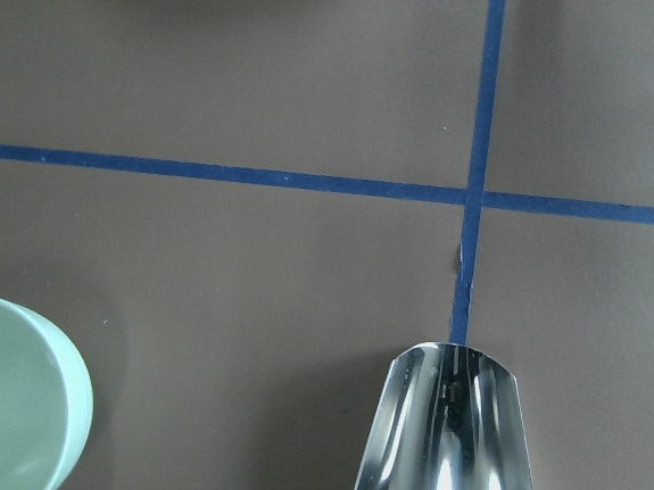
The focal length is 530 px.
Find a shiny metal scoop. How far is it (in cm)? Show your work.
Pixel: (444, 478)
Edge pixels: (366, 444), (524, 444)
Size in the image = 524 - 366 = 158 px
Real size ≈ 8.7 cm
Depth = focal length × real size / size in the image = 530 × 8.7 / 158 = 29.2 cm
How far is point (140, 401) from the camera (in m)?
0.332
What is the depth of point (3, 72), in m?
0.363
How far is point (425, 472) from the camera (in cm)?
28.5
